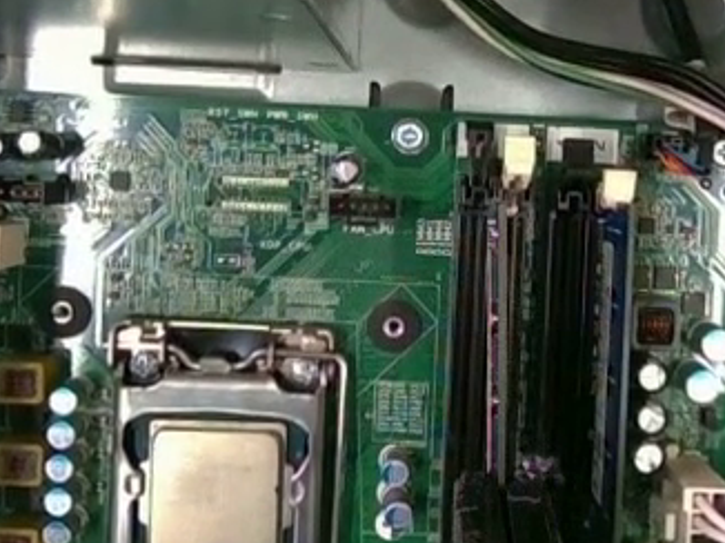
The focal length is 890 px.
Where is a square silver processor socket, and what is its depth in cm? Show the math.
Position in the image: (212, 499)
Edge pixels: (145, 495), (283, 495)
Size in the image = 283 − 145 = 138 px
Physical size ≈ 3.0 cm
Distance = focal length × physical size ÷ size in the image = 890 × 3.0 ÷ 138 = 19.3 cm
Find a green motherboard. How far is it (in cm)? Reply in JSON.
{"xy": [30, 310], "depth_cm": 19.9}
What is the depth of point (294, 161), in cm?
20.1
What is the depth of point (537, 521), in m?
0.125
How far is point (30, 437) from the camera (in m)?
0.195
